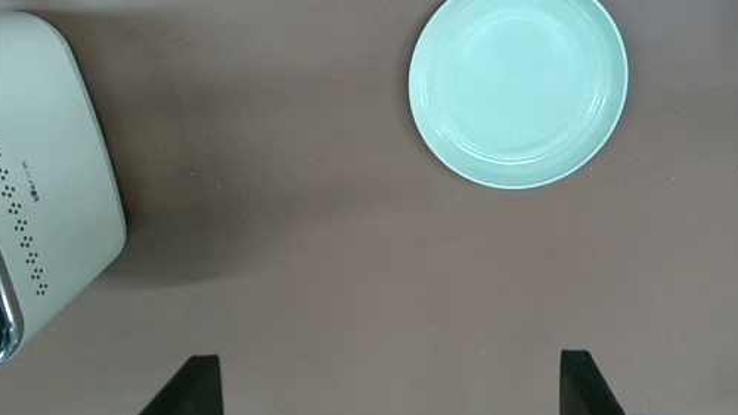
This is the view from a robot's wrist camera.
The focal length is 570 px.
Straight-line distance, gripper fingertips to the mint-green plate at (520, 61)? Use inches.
roughly 15.7 in
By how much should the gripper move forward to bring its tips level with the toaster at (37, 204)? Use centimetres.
roughly 26.3 cm
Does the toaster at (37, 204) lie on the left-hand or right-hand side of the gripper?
left
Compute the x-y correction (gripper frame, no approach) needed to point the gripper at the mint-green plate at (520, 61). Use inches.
right by 3.6 in, up by 4.3 in
